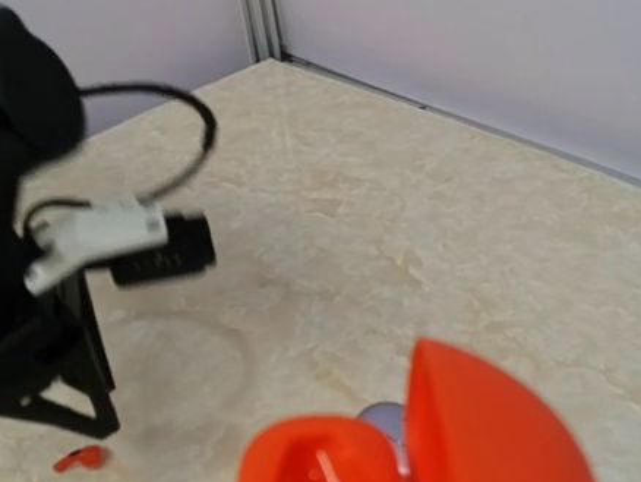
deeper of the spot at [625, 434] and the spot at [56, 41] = the spot at [56, 41]
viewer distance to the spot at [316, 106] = 0.823 m
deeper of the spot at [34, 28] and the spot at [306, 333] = the spot at [34, 28]
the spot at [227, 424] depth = 0.459 m
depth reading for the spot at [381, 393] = 0.464 m
